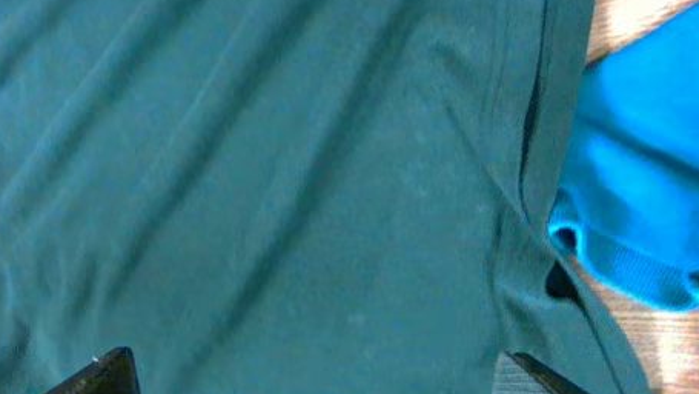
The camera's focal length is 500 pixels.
1. How far apart are the spot at pixel column 271, row 248 and the spot at pixel column 684, row 88 in real space, point to point? Roughly is fine. Tell me briefly.
Somewhere around 212mm.
2. depth from camera for the spot at pixel column 684, row 88
Roughly is fine. Tell me briefly.
187mm or so.
3. Tell me the distance between the spot at pixel column 275, row 325 and the spot at pixel column 390, row 74. Roughly is fine. Tell me briefly.
The distance is about 164mm.
4. does the spot at pixel column 275, row 325 sit further than 600mm away from the lens
(Y/N)
N
5. For this image, determine the depth of the spot at pixel column 271, row 248. Roughly is fine. Tell me briefly.
The spot at pixel column 271, row 248 sits about 293mm away.
6. From where the camera is, is the spot at pixel column 205, row 8 the more distant one compared to the spot at pixel column 533, row 65? (Y/N)
Y
7. Could you tell me how far apart the spot at pixel column 516, row 387 and the spot at pixel column 533, row 65 really are? Roughly is fine. Tell me briefly.
roughly 161mm
8. Give me the depth of the spot at pixel column 390, row 74. Roughly is fine. Tell me briefly.
Around 241mm.
